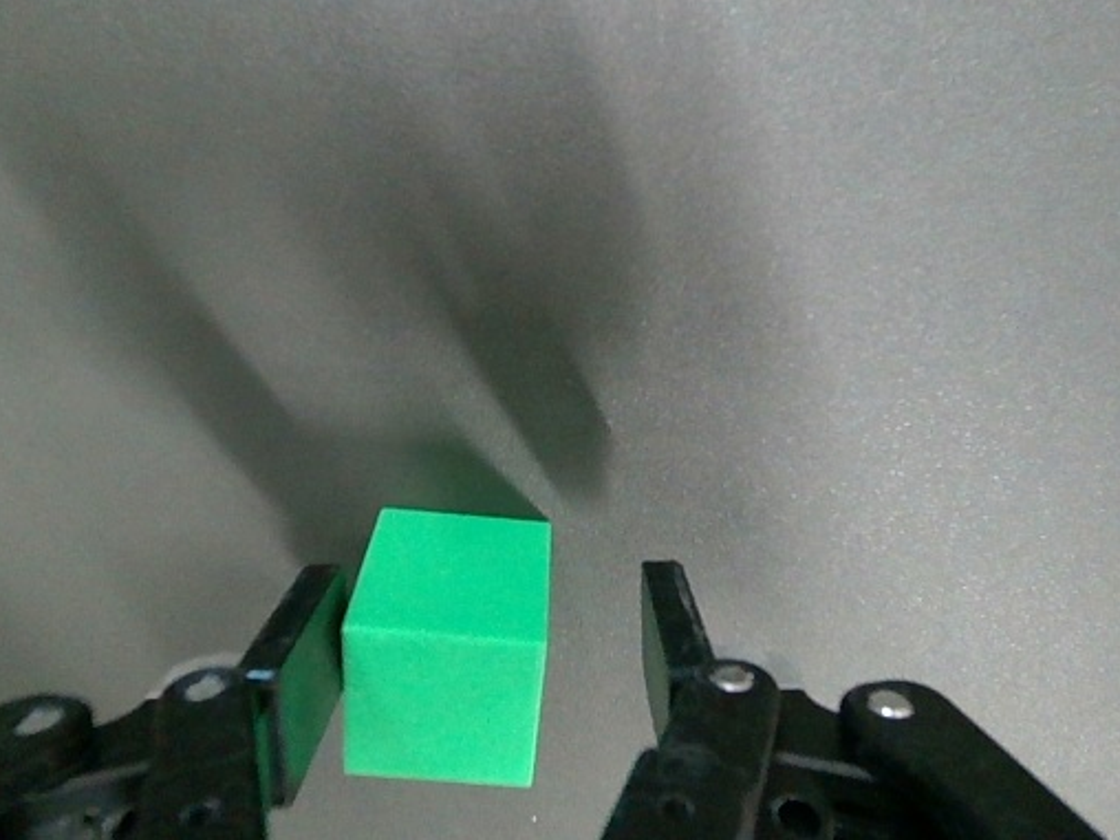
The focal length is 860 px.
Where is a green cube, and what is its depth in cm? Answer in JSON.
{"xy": [448, 647], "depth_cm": 14.4}
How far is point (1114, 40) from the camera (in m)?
0.13
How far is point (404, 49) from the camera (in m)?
0.14
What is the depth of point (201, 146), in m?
0.14
